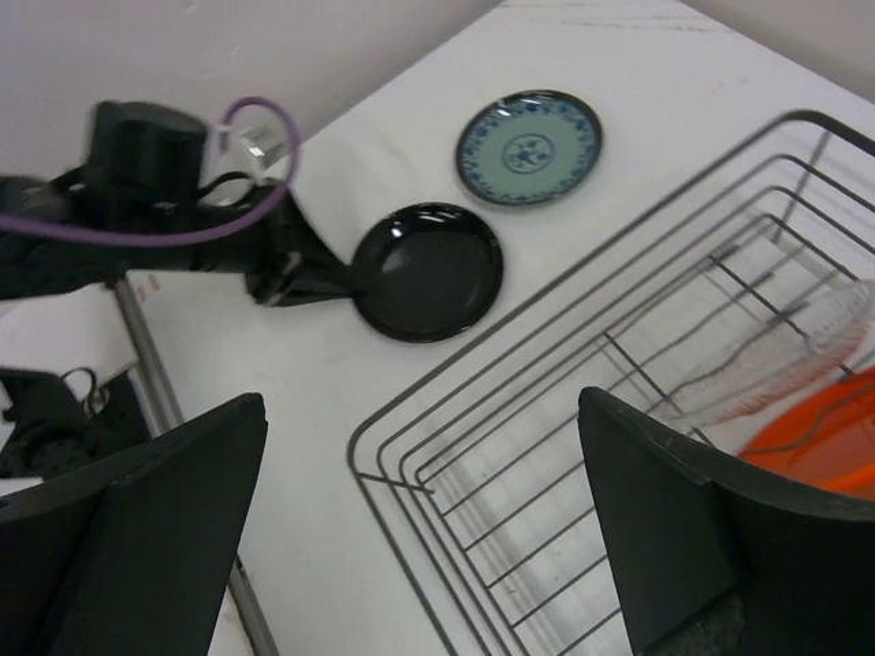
fingertip-to-dish rack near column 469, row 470 distance ... 31.0 centimetres.
the black plate near column 429, row 263 vs the orange plate near column 825, row 424 gripper proximity ... The orange plate.
